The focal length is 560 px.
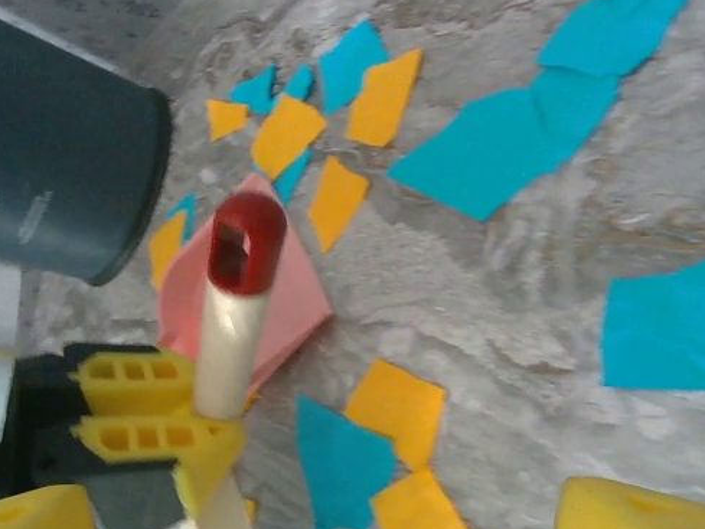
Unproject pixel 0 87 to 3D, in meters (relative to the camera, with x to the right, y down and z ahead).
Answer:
(-0.298, -0.150, 0.464)

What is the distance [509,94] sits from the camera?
284 mm

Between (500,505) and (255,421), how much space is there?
177 millimetres

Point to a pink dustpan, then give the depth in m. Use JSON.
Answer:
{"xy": [297, 309], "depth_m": 0.355}

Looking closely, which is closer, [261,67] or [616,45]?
[616,45]

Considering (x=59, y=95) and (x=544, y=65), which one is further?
(x=59, y=95)

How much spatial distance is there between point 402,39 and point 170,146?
301 mm

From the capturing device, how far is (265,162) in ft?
1.397

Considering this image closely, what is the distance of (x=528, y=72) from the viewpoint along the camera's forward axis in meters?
0.280

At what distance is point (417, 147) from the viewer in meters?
0.320

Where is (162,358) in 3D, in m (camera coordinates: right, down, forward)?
(-0.082, 0.040, 0.235)

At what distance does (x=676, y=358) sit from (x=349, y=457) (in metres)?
0.163

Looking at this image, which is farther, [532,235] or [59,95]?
[59,95]

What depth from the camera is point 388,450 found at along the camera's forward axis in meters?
0.278

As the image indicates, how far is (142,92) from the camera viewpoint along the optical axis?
0.580 meters

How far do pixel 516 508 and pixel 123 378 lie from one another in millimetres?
167

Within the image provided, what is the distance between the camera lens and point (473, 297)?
0.268m

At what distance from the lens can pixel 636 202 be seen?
0.227 meters
